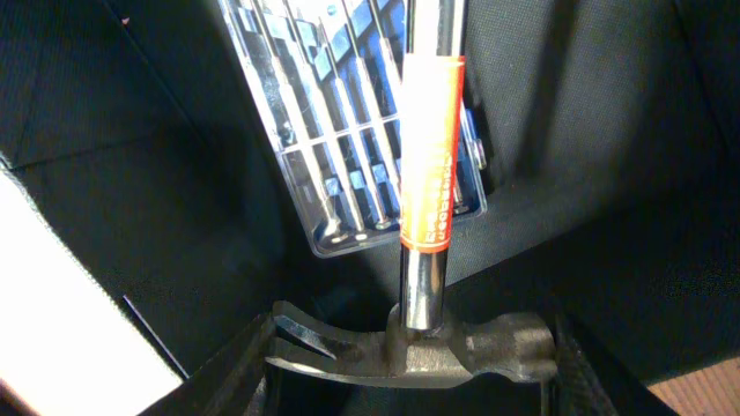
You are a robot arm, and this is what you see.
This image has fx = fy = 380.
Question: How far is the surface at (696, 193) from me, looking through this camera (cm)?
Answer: Maybe 13.6 centimeters.

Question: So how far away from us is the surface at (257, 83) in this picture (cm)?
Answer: Estimated at 13.7 centimeters.

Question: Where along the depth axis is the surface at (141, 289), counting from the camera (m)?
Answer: 0.101 meters.

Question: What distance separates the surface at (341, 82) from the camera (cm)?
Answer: Approximately 13.6 centimeters.

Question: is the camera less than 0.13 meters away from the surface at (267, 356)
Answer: Yep.

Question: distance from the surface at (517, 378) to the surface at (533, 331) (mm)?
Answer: Just about 11 millimeters.

